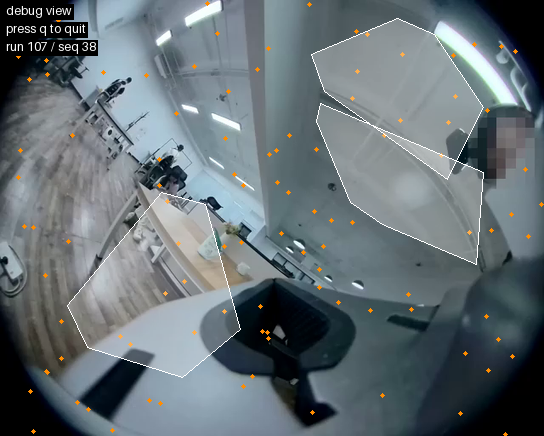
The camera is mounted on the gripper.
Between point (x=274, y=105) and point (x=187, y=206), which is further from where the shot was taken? The farther one is point (x=187, y=206).
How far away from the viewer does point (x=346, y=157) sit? That's 2.40 m.
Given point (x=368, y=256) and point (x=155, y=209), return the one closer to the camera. That would be point (x=155, y=209).
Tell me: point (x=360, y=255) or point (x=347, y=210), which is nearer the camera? Going with point (x=347, y=210).
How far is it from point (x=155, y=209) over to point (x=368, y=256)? 5.75 m or so.
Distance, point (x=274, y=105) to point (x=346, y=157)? About 1.95 m.
